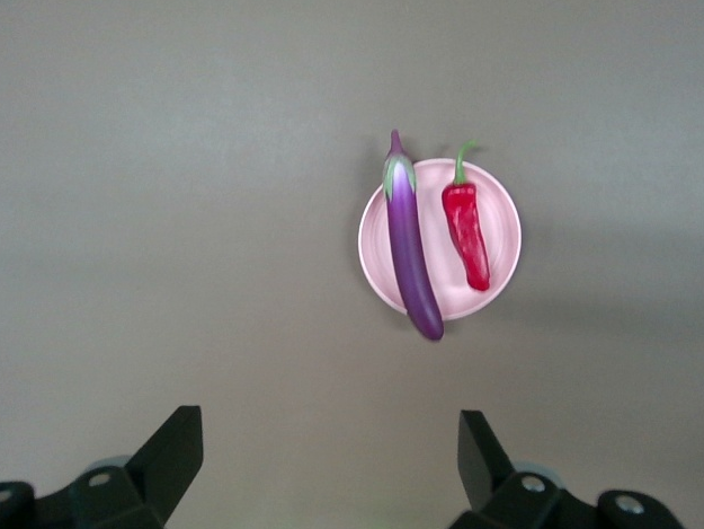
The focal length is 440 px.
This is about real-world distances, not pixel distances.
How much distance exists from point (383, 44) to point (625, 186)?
13.48 inches

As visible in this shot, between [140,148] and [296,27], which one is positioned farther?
[140,148]

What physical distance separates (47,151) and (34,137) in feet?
0.080

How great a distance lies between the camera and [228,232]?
1.909ft

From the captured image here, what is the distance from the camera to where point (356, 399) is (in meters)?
0.614

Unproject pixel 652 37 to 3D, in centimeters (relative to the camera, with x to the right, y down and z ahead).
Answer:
(34.5, -26.0, 49.5)

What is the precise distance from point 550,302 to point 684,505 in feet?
1.193

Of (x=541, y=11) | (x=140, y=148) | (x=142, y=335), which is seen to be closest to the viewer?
(x=541, y=11)

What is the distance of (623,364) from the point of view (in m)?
0.574

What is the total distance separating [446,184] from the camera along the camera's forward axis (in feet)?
1.773

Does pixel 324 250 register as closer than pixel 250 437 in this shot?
Yes

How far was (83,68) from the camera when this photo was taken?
554 millimetres

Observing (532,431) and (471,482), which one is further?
(532,431)

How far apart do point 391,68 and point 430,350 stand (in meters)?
0.363

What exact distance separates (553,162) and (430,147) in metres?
0.152

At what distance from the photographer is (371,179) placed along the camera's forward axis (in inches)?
21.81

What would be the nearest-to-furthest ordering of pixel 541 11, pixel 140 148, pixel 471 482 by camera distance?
pixel 471 482
pixel 541 11
pixel 140 148

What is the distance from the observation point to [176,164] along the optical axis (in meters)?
0.569

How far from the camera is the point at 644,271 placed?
1.797 ft

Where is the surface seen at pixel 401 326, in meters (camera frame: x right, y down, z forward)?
(0.067, 0.084, 0.588)

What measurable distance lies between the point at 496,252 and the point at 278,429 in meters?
0.394

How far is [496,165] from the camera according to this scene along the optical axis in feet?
1.764

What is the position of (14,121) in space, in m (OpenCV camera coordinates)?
(-0.441, -0.187, 0.575)
